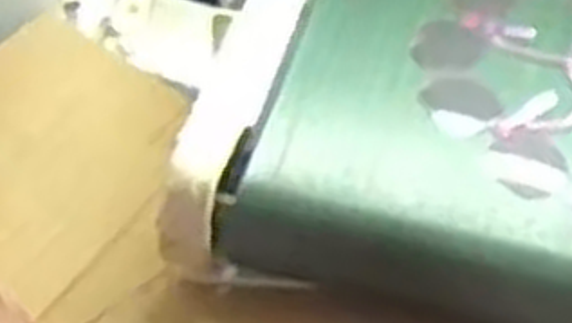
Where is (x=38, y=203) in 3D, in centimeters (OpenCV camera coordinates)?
(-18.4, 3.1, 102.4)

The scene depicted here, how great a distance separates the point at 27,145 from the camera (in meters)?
1.045

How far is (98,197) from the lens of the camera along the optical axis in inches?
42.16

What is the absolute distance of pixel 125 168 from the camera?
3.630 feet

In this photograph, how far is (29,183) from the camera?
3.375 feet

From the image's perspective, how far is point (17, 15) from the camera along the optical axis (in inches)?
45.62

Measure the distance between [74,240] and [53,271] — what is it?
0.132 feet

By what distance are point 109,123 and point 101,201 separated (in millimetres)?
75

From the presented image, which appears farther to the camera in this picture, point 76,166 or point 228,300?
point 76,166

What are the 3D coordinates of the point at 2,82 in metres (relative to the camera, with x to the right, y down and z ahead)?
(-0.218, -0.061, 1.055)

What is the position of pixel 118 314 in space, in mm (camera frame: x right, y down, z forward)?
(-112, 102, 926)

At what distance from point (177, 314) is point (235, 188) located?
3.78 inches

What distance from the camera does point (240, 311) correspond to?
0.970 metres

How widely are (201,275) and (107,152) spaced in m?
0.193

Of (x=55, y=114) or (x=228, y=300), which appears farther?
(x=55, y=114)

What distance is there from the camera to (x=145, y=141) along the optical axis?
3.714 ft

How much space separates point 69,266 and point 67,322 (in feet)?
0.370

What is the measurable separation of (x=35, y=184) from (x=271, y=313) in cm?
20.5

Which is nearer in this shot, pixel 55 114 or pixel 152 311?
pixel 152 311

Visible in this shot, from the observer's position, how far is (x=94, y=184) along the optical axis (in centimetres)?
107.6

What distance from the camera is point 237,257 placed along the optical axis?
3.120ft
